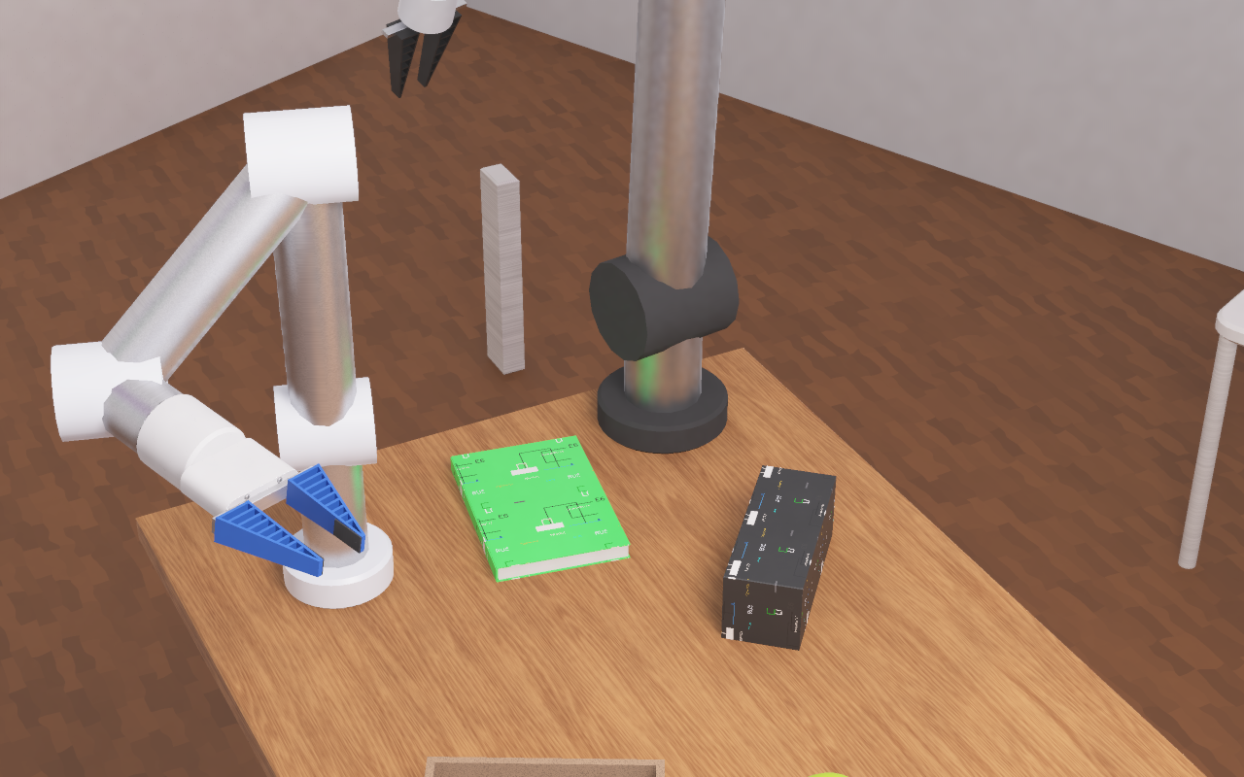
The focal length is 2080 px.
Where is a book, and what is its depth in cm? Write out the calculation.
Position in the image: (538, 508)
Opposite edges: (472, 519), (605, 495)
Apparent span = sqrt((605 - 472)^2 + (519 - 495)^2) = 135 px
Physical span ≈ 13.7 cm
Distance from the camera = focal length * physical span / apparent span = 2080 * 13.7 / 135 = 211.1 cm
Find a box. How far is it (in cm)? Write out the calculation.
Position in the image: (778, 557)
Opposite edges: (735, 544), (821, 569)
Apparent span = sqrt((821 - 735)^2 + (569 - 544)^2) = 90 px
Physical span ≈ 8.6 cm
Distance from the camera = focal length * physical span / apparent span = 2080 * 8.6 / 90 = 198.8 cm
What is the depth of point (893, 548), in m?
2.061
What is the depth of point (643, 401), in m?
2.201
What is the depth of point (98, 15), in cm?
444.8
